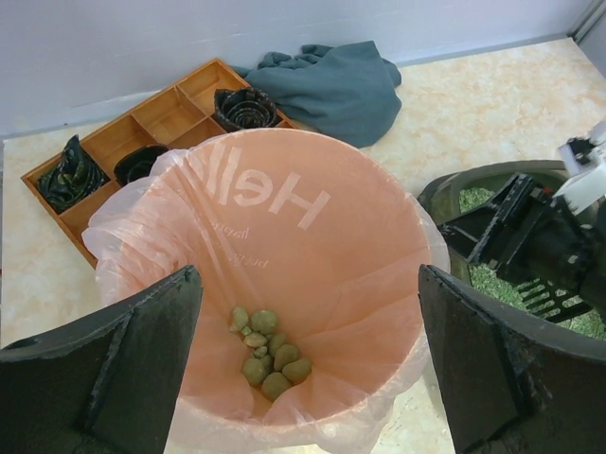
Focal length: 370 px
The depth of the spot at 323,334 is 39.1 centimetres.
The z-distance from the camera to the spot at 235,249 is 38.7 centimetres.
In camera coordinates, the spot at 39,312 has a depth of 47.8 centimetres.
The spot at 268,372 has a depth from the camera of 43.6 centimetres.
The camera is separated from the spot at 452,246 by 40.1 centimetres.
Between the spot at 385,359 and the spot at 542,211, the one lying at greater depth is the spot at 542,211.
